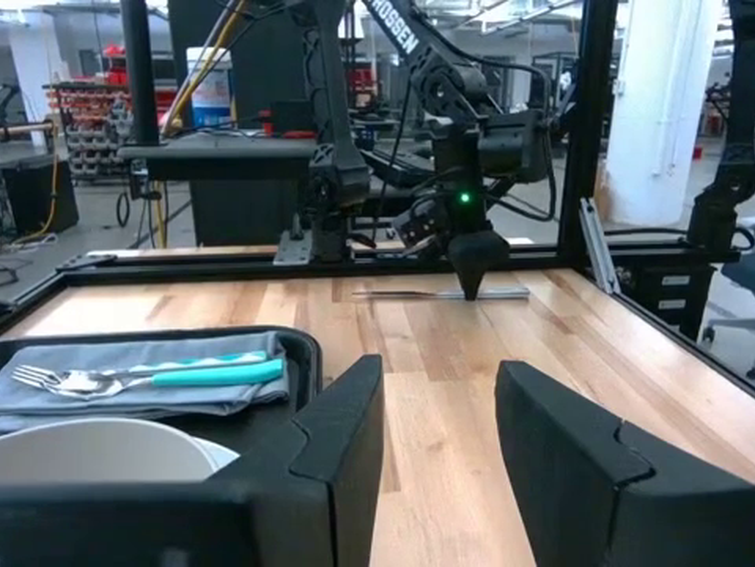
Operator: In this image, is the white bowl at pixel (98,449) less than 4.4 inches from the tips of the fingers? Answer yes or no.
Robot: No.
